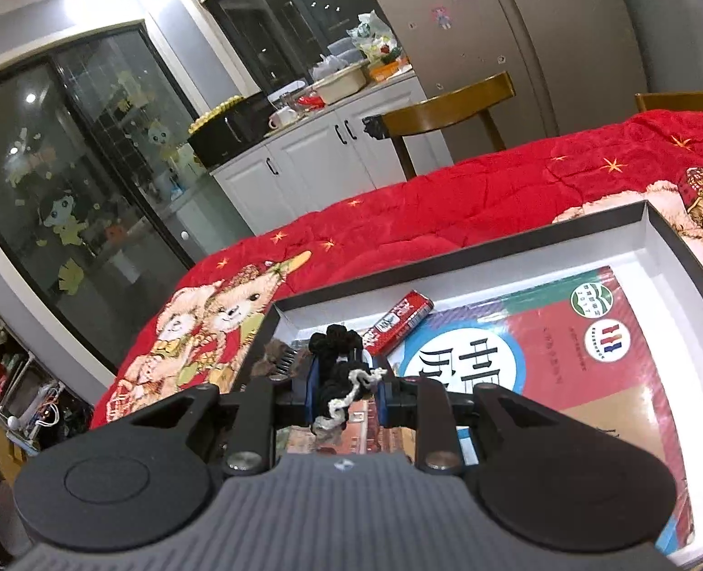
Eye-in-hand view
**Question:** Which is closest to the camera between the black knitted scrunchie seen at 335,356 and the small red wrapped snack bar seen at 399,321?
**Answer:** the black knitted scrunchie

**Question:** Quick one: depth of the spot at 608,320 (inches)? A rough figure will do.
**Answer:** 6 in

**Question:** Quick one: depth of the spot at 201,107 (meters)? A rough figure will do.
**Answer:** 1.95 m

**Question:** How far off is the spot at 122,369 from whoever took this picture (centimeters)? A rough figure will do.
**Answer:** 45 cm

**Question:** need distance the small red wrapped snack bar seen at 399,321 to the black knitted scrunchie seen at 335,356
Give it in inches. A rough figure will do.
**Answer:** 4 in

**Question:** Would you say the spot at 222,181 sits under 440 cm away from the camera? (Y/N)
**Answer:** Y

